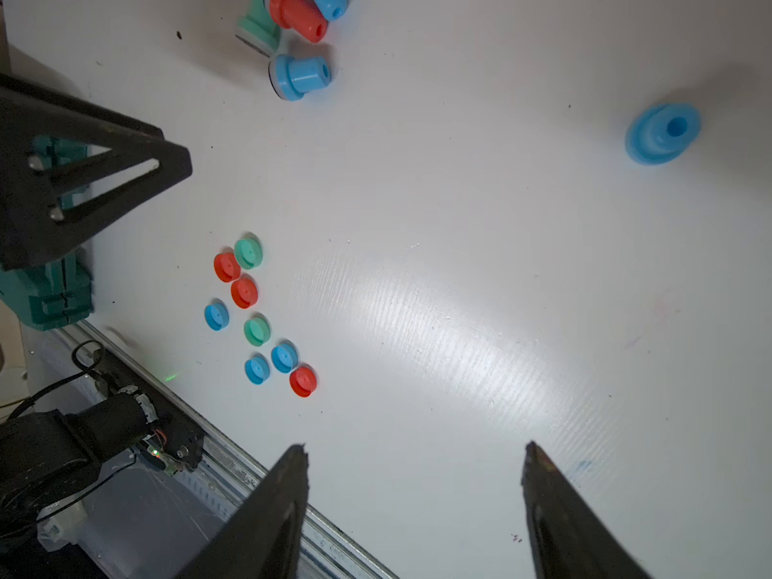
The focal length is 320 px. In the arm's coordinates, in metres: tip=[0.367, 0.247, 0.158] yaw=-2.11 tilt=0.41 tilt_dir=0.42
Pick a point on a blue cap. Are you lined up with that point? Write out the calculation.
Blue cap: at (663, 133)
Spot straight below the gripper: (486, 313)
Error right in the picture: about 0.077 m
Error up in the picture: about 0.099 m
Picture right, in the arm's axes = (cos(yaw), sin(yaw)) = (cos(-2.11), sin(-2.11)) = (-0.513, -0.858)
Picture up, in the arm's axes = (-sin(yaw), cos(yaw)) = (0.858, -0.513)
Move = error right * picture right + error up * picture up = 0.077 * (-0.513, -0.858) + 0.099 * (0.858, -0.513) = (0.045, -0.117) m
Goal = tip + move = (0.367, 0.247) + (0.045, -0.117) = (0.412, 0.130) m
Length of the move = sqrt(0.045^2 + (-0.117)^2) = 0.125 m
Lined up (within 0.02 m)? 0.125 >= 0.02, so no
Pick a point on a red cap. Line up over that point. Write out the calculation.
Red cap: at (244, 292)
Spot straight below the gripper: (486, 313)
Error right in the picture: about -0.226 m
Error up in the picture: about -0.008 m (as if seen from straight overhead; perspective puts the point's pixel above the landing spot)
Picture right, in the arm's axes = (cos(yaw), sin(yaw)) = (cos(-2.11), sin(-2.11)) = (-0.513, -0.858)
Picture up, in the arm's axes = (-sin(yaw), cos(yaw)) = (0.858, -0.513)
Move = error right * picture right + error up * picture up = -0.226 * (-0.513, -0.858) + (-0.008) * (0.858, -0.513) = (0.109, 0.198) m
Goal = tip + move = (0.367, 0.247) + (0.109, 0.198) = (0.476, 0.445) m
Length of the move = sqrt(0.109^2 + 0.198^2) = 0.226 m
Lined up before the move (within 0.02 m)? 0.226 >= 0.02, so no
